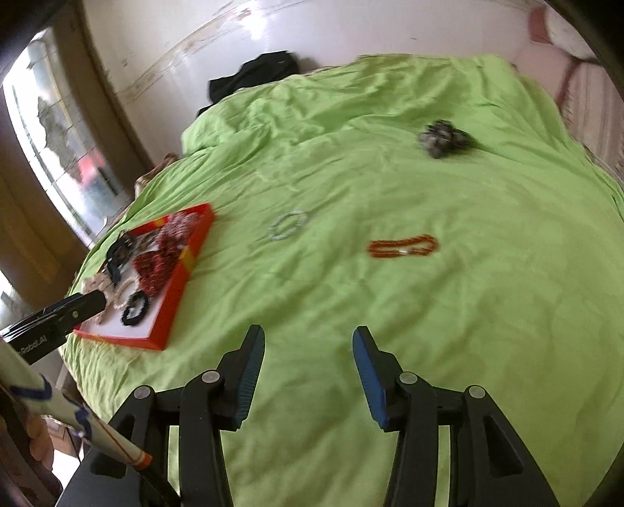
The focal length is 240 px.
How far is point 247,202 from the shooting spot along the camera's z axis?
40.2 cm

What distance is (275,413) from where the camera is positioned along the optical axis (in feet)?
0.51

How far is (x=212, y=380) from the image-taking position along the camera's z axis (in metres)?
0.07

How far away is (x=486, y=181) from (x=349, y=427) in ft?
1.21

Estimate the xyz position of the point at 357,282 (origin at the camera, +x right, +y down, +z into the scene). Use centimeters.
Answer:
(4.8, 1.4, 23.3)

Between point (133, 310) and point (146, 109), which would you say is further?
point (146, 109)

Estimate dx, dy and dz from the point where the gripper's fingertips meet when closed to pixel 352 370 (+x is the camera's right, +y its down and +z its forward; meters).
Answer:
(0.032, 0.040, 0.038)

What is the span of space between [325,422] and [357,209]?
245 millimetres

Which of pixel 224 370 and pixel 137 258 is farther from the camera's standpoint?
pixel 137 258

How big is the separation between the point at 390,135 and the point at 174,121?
3.524ft

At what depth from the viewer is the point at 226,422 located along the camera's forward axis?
6.2cm

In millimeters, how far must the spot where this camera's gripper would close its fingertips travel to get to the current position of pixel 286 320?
96

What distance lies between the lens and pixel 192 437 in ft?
0.15

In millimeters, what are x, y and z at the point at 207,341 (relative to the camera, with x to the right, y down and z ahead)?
(-100, 72, 214)

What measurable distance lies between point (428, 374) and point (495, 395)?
60mm

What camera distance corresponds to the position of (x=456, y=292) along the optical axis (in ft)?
0.62

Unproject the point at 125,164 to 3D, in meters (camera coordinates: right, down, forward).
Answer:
(-0.962, -0.548, 0.894)

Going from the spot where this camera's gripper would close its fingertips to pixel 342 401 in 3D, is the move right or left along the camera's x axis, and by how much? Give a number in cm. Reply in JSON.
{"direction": "right", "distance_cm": 2.4}

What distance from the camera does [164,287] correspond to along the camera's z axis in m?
0.30

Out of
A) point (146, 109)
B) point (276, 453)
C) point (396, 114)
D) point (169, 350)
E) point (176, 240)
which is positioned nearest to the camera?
point (276, 453)

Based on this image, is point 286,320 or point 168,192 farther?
point 168,192

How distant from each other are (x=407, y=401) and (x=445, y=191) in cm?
31.3

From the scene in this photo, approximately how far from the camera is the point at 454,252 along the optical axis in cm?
21.8

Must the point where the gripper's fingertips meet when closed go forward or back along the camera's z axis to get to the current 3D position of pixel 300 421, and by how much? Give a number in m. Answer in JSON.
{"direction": "forward", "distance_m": 0.021}

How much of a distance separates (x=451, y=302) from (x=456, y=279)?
0.089 feet

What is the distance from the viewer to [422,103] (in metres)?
0.38

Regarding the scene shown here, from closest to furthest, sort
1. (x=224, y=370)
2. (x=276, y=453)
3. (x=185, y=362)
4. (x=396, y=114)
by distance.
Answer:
(x=224, y=370) → (x=276, y=453) → (x=185, y=362) → (x=396, y=114)
